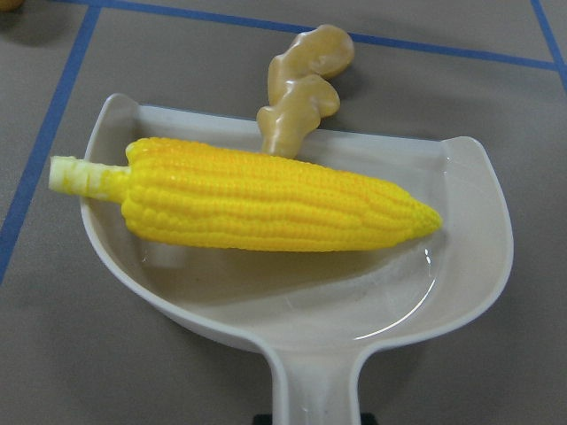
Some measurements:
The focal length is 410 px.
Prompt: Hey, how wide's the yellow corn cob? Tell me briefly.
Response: Just about 0.046 metres.

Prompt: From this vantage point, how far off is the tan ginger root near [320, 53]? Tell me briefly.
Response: Somewhere near 0.290 metres.

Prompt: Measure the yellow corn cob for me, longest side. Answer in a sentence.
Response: It measures roughly 0.206 metres.

